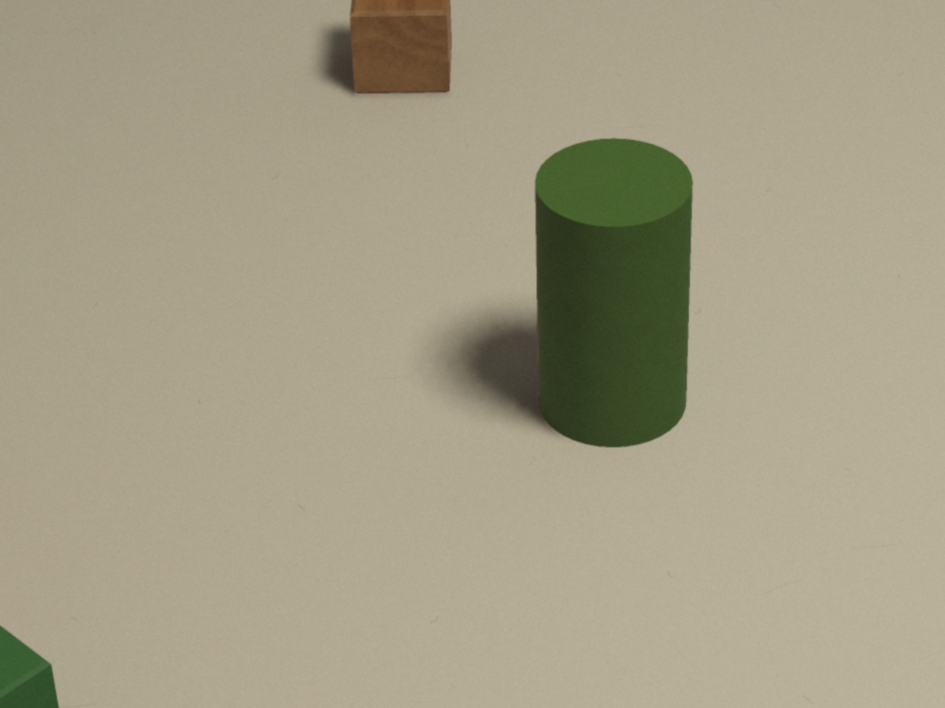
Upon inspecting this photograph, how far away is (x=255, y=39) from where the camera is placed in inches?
39.75

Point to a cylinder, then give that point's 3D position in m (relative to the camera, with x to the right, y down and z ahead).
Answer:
[612, 290], at (0.041, -0.019, 0.776)

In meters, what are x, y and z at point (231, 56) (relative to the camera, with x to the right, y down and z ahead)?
(-0.091, -0.112, 1.000)

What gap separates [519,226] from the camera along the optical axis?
907 millimetres

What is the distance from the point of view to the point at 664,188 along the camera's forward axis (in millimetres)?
777

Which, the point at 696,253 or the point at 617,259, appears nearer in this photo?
the point at 617,259

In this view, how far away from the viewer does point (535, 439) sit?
81.7cm

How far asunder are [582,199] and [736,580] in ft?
0.391

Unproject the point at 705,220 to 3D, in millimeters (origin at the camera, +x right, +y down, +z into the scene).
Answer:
(79, -46, 907)

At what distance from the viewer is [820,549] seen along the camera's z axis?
0.774 m

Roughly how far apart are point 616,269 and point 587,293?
13mm

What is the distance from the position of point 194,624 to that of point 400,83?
0.284 metres

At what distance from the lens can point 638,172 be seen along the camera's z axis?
0.784 metres

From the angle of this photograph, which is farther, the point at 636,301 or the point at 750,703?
the point at 636,301

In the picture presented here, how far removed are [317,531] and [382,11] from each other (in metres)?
0.245

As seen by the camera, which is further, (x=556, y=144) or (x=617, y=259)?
(x=556, y=144)

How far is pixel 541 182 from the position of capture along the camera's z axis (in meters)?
0.781

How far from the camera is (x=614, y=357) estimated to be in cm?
79.2
